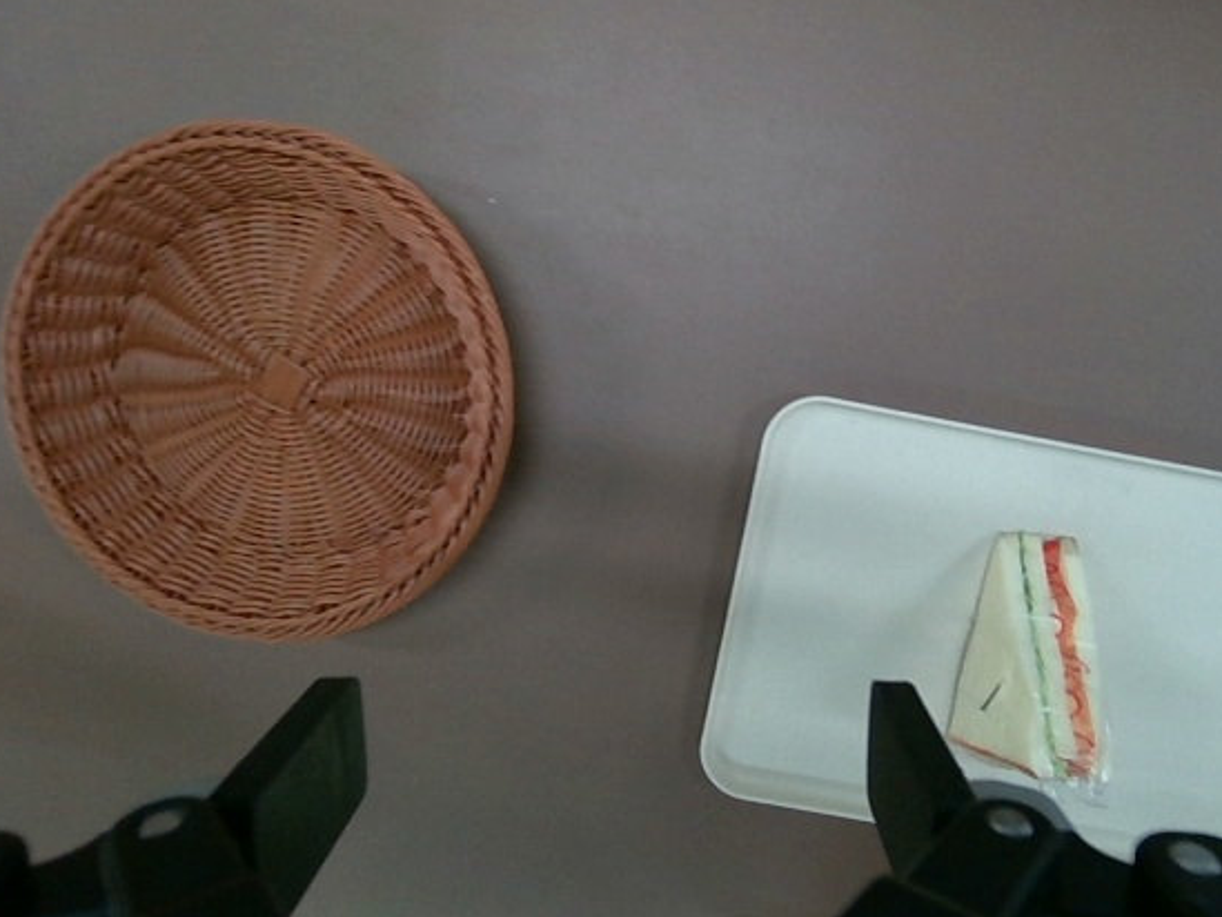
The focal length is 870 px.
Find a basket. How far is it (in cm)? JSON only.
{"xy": [259, 375], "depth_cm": 52.1}
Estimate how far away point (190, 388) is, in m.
0.525
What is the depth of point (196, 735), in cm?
56.8
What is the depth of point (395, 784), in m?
0.569
